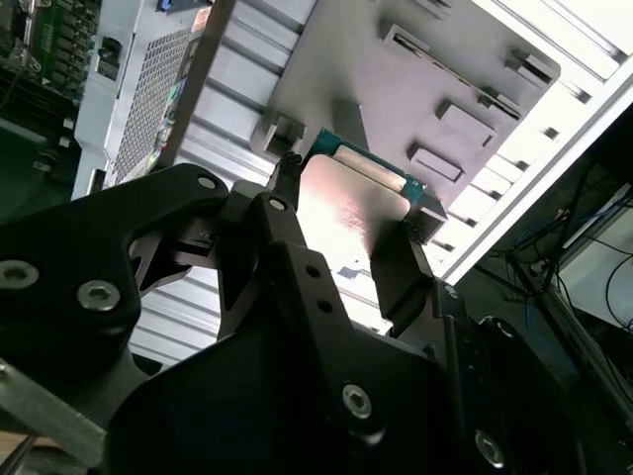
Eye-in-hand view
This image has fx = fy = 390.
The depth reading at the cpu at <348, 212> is 5.9in.
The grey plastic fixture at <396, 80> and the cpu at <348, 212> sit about 9.8in from each other.
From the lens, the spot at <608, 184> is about 50.0in away.
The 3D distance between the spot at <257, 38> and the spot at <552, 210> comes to 53.9in.
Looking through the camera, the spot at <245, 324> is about 3.6in away.
